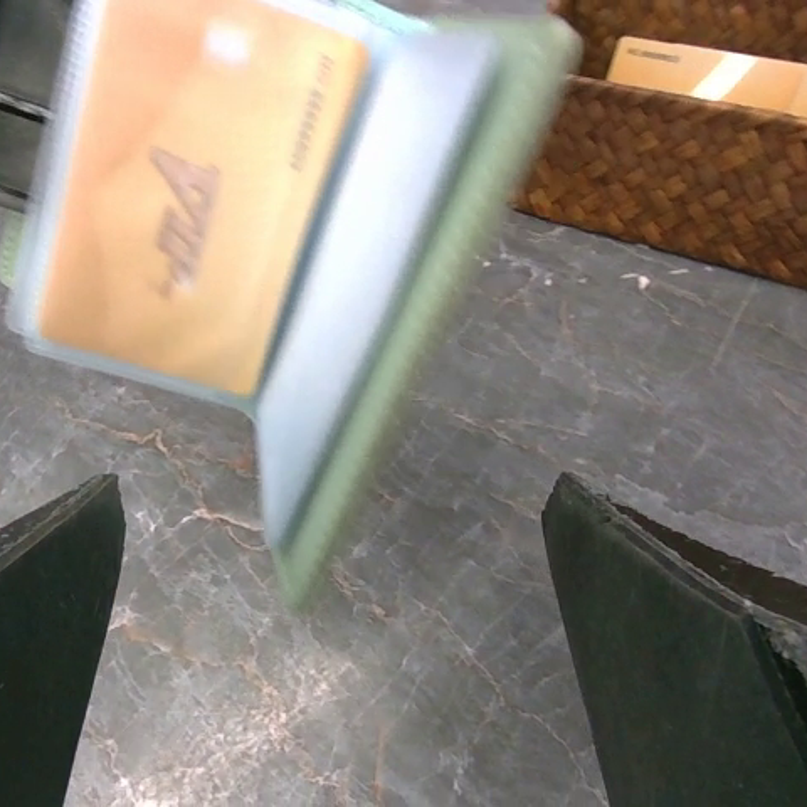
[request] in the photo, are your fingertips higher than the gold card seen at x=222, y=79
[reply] No
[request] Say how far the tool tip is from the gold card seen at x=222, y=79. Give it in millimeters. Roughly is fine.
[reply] Approx. 90mm
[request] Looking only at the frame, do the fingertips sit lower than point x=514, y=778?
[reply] No
